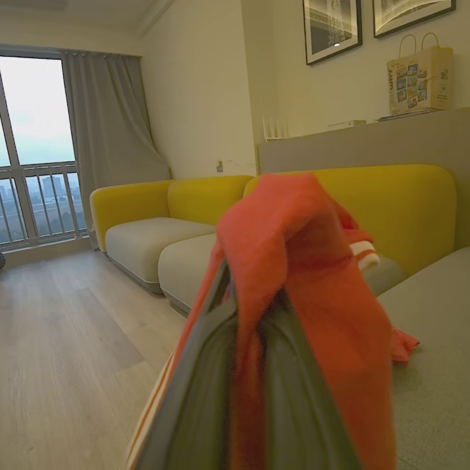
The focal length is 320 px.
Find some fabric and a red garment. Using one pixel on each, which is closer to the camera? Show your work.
Fabric: at (119, 158), depth: about 342.2 cm
Red garment: at (271, 234), depth: about 9.0 cm
Depths: 9.0 < 342.2
Closer to the camera: red garment
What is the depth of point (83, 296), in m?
2.090
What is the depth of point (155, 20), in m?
3.221
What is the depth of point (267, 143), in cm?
218.7
